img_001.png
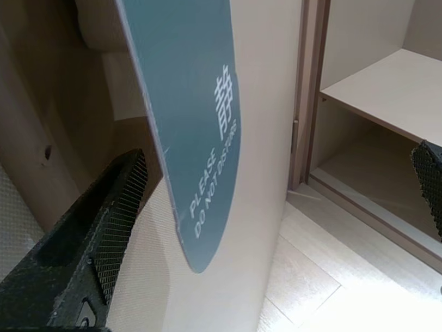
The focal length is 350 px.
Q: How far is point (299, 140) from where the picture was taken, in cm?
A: 115.9 cm.
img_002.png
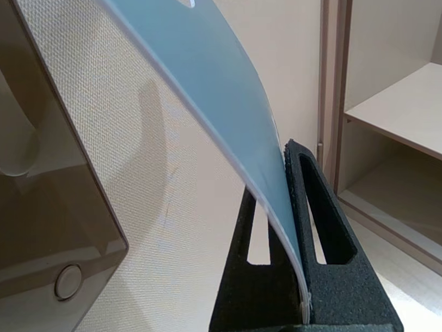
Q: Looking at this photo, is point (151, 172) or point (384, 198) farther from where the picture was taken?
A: Point (384, 198).
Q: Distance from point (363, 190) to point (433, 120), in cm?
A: 36.9 cm.
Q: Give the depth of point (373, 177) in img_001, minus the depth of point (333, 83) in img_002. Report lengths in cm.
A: 31.1 cm.
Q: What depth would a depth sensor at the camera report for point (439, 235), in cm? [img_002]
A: 105.2 cm.
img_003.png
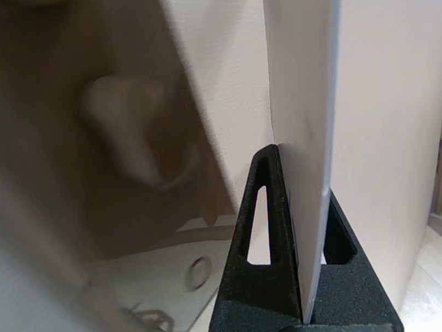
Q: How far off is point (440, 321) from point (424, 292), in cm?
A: 8.4 cm.
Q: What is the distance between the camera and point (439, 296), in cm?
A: 92.9 cm.
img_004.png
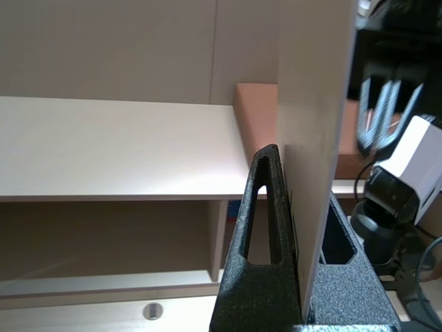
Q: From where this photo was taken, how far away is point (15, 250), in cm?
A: 110.3 cm.
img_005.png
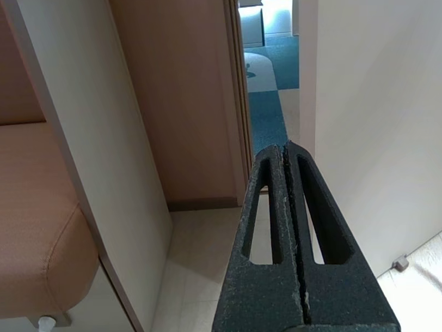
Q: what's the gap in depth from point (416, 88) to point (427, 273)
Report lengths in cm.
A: 28.7 cm.
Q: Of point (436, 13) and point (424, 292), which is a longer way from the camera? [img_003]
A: Point (424, 292).
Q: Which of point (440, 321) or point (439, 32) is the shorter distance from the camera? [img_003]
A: Point (439, 32).
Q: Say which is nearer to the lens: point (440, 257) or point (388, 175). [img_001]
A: Point (440, 257).
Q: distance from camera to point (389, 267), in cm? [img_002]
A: 106.2 cm.
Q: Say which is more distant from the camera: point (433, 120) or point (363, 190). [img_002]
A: Point (363, 190).
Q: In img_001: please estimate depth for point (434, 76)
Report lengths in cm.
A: 108.5 cm.
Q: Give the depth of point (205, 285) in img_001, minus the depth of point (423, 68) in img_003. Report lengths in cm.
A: -11.3 cm.
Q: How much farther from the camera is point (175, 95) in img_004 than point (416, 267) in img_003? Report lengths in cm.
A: 23.2 cm.
